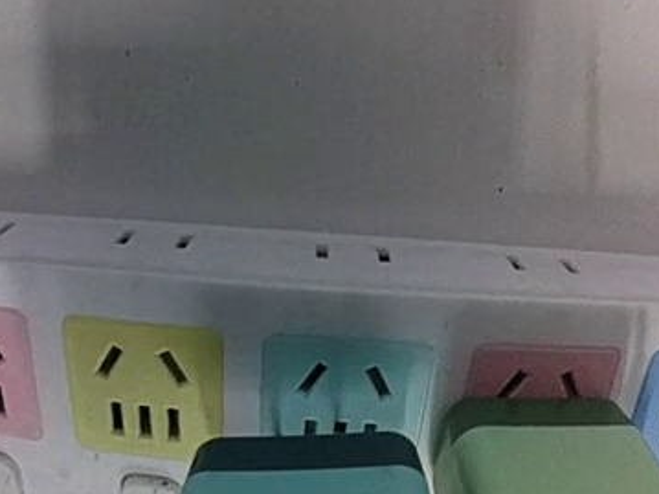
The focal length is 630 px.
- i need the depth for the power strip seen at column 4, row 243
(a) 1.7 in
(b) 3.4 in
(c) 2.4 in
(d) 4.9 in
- d
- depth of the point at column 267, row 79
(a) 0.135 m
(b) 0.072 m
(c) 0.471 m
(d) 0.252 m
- a
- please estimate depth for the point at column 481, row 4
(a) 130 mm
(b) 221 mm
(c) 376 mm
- a
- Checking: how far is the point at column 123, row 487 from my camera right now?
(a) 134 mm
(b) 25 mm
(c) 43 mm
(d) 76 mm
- a
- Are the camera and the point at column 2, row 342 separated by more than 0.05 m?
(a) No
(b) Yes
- b
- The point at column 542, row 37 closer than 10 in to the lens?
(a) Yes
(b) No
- a
